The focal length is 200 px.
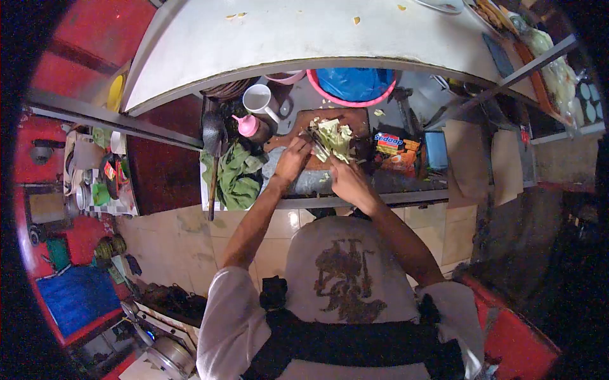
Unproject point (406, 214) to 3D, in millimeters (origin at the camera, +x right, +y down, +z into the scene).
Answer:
(723, 237, 1383)

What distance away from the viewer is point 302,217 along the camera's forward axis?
1344 millimetres

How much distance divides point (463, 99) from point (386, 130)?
33.6 cm

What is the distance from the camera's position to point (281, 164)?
47.7 cm

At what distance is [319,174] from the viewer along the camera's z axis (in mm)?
541

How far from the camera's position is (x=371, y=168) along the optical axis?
1.721 feet

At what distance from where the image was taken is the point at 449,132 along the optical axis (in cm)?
50.1

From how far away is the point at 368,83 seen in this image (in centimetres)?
44.2

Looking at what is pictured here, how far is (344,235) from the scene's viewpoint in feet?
1.52

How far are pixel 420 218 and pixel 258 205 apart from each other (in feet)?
4.55

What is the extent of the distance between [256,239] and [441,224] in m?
1.54

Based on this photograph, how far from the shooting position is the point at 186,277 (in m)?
1.49

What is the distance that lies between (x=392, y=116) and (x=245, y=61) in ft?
1.48

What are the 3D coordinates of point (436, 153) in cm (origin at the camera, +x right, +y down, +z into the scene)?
(38.1, -9.4, 51.0)

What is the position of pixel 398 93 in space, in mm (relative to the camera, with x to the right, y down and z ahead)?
(270, -287, 528)

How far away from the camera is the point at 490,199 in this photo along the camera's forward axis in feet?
1.71
